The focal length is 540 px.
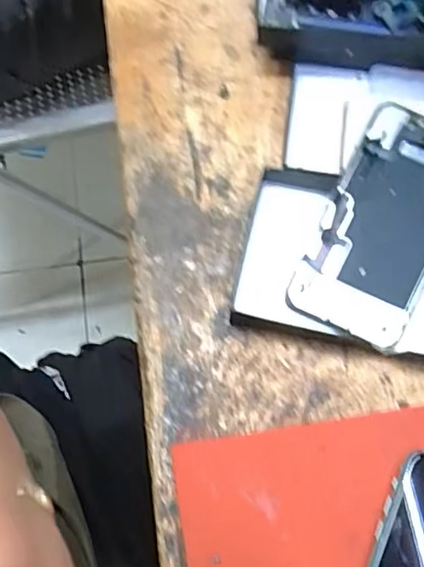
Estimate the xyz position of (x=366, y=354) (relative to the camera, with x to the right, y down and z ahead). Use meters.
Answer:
(0.089, 0.043, 0.306)

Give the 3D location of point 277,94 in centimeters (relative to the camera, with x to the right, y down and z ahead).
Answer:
(4.5, -12.3, 39.5)

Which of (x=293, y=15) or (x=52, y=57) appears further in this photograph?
(x=52, y=57)

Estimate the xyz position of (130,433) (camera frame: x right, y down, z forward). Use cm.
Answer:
(-7.2, 13.3, 46.1)

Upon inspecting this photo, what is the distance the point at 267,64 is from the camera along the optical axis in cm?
41.0

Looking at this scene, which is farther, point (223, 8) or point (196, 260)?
point (223, 8)

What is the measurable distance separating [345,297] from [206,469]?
0.126 meters

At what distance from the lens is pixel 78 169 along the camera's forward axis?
838 mm

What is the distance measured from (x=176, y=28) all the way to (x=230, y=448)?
12.05 inches

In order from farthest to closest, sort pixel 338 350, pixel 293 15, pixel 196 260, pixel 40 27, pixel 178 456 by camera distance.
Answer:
pixel 40 27
pixel 293 15
pixel 196 260
pixel 338 350
pixel 178 456

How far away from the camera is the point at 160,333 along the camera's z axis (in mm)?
313

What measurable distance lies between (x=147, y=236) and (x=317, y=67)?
17.0cm

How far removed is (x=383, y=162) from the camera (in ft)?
1.111

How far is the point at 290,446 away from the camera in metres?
0.274

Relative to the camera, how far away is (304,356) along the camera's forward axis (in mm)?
305

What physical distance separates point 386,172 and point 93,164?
57.0 cm

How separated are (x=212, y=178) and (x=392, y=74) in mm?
144

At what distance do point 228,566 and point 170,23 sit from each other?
369 millimetres

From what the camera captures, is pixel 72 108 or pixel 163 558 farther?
pixel 72 108

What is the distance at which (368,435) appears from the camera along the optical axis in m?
0.276

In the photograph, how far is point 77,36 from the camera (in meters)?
0.718

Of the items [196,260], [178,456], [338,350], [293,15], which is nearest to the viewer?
[178,456]

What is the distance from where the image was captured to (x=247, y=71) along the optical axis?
409 millimetres
